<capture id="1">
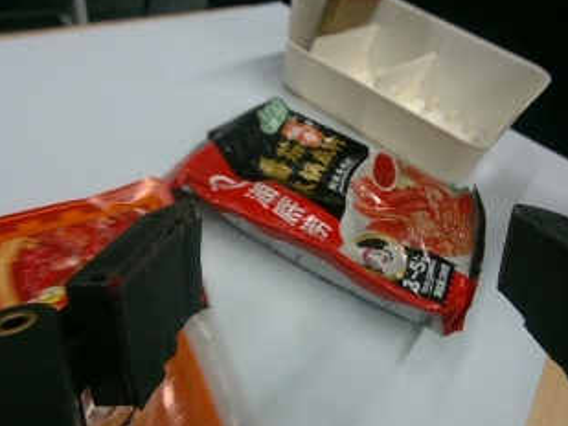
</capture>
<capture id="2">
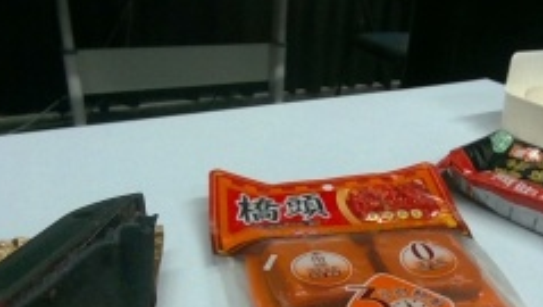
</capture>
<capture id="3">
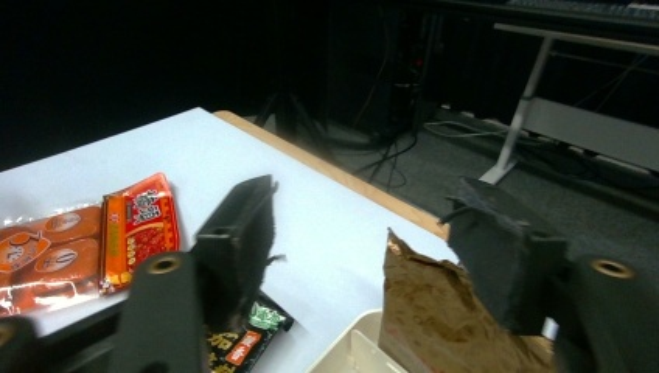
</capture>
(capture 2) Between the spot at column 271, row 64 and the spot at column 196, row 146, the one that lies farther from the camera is the spot at column 271, row 64.
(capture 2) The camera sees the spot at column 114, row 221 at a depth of 78 millimetres.
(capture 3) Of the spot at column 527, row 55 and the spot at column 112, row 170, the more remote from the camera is the spot at column 527, row 55.
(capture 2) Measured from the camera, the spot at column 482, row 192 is 382 millimetres away.
